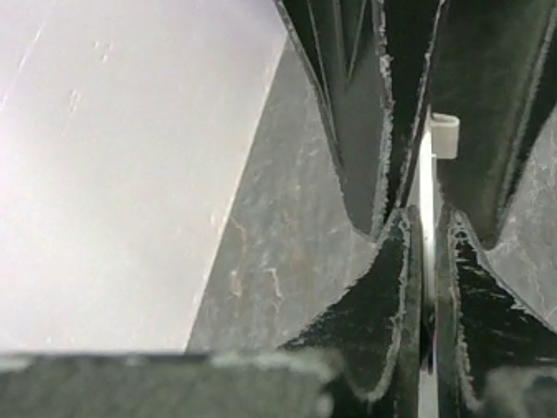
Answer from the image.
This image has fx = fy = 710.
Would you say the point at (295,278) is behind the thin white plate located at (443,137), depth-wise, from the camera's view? Yes
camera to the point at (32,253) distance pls Roughly 0.68 m
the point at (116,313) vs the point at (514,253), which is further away The point at (116,313)
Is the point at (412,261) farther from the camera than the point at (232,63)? No
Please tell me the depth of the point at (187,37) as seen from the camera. Roughly 0.77 m
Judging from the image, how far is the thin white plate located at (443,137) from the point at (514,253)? Roughly 0.31 m
